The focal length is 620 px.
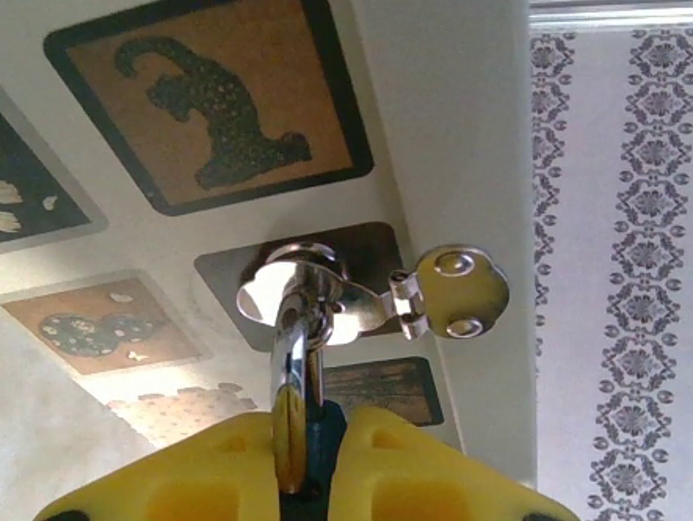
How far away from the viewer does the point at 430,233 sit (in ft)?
0.263

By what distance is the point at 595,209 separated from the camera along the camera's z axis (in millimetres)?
734

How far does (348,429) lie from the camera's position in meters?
0.086

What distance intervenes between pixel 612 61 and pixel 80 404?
2.461ft

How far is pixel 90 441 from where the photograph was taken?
0.205m

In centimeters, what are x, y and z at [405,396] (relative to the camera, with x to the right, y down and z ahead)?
(1.1, 2.6, 12.1)

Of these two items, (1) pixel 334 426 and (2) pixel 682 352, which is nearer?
(1) pixel 334 426

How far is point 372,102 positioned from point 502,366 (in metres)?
0.059

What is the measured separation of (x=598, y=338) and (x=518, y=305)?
671 millimetres

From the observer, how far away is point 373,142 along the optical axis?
2.71 inches

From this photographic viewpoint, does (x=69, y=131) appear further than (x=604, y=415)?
No

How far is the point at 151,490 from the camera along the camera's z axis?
0.069 m

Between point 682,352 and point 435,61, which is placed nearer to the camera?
point 435,61

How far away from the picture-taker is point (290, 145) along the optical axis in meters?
0.070

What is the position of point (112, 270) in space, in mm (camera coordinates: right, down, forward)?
(-37, 2, 95)

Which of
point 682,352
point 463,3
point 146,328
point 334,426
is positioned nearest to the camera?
point 463,3

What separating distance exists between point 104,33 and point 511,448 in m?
0.117

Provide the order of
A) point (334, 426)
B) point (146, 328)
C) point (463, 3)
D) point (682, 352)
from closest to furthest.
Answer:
point (463, 3)
point (334, 426)
point (146, 328)
point (682, 352)

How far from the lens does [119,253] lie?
0.091 metres

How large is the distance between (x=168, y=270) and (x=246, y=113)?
0.116 feet

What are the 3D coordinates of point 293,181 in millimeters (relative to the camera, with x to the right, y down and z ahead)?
(-6, -10, 74)

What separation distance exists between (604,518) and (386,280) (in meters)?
0.696

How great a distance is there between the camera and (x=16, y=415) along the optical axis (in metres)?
0.175
